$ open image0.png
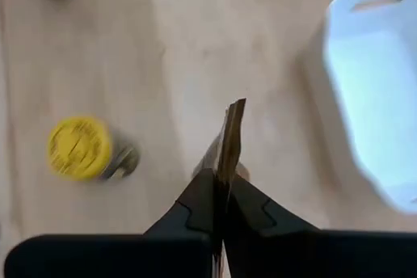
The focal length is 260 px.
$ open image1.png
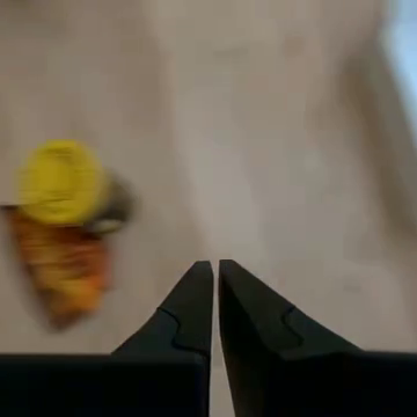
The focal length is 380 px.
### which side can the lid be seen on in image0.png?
left

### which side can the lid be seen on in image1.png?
left

